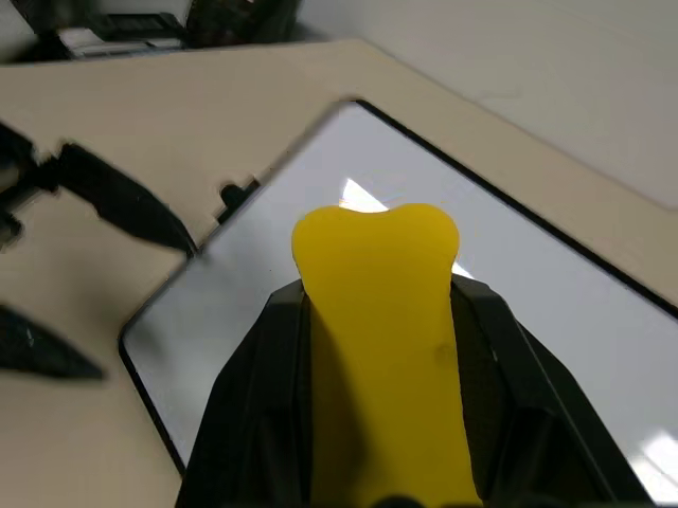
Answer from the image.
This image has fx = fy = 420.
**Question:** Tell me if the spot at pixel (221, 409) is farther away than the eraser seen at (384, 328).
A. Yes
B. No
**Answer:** B

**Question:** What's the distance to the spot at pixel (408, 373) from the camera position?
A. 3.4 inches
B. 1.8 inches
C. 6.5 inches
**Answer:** A

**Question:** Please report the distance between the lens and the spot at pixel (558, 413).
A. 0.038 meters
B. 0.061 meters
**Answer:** B

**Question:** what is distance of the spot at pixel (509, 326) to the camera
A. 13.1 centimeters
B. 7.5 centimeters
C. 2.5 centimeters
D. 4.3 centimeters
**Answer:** B

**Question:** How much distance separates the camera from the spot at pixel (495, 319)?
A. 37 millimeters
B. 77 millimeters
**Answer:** B

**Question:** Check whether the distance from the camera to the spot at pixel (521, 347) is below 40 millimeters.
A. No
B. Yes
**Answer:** A

